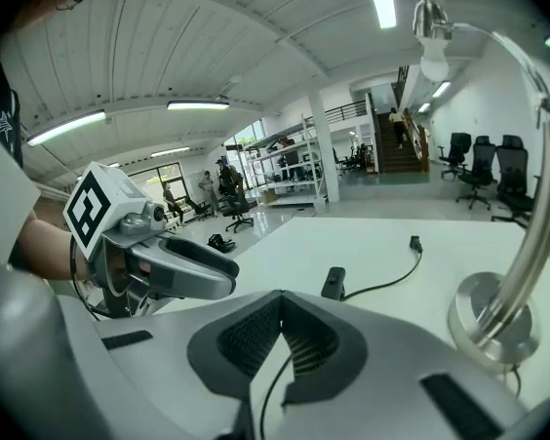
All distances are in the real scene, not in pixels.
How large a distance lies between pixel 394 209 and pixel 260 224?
2537mm

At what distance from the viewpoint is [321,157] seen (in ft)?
9.814

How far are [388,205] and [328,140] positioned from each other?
179.6cm

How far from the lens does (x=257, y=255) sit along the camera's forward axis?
1.326ft

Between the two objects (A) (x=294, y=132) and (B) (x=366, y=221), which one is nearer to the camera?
(B) (x=366, y=221)

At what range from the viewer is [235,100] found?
279.0 cm

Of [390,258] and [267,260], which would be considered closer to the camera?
[390,258]

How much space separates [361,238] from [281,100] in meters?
3.926

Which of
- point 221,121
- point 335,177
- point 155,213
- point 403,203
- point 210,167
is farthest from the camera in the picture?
point 210,167

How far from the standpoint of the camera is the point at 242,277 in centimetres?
32.9

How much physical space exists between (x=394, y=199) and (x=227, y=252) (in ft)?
10.655

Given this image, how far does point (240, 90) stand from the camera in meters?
2.427

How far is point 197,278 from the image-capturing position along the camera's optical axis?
11.3cm

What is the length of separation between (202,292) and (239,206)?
2.872 m

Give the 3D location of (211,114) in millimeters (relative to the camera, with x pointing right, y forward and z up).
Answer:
(-1619, 3078, 2622)

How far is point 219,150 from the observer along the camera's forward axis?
5.428 m

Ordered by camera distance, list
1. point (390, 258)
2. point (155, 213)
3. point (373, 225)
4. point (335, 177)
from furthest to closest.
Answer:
point (335, 177) > point (373, 225) > point (390, 258) > point (155, 213)

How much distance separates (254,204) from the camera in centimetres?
465.9

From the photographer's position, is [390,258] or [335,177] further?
[335,177]

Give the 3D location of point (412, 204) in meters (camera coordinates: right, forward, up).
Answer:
(2.441, 2.000, 0.281)

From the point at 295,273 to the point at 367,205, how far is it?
284.7cm

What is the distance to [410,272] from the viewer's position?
0.612 ft

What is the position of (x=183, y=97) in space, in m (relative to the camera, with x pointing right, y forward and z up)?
(-1.694, 1.993, 2.238)
